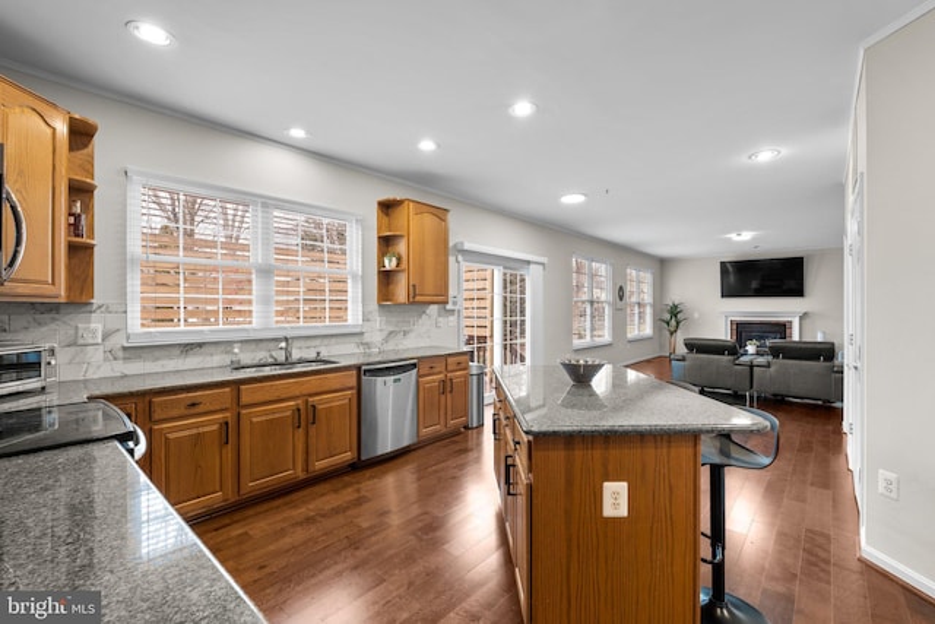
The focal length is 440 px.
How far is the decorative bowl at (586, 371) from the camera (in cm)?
228.7
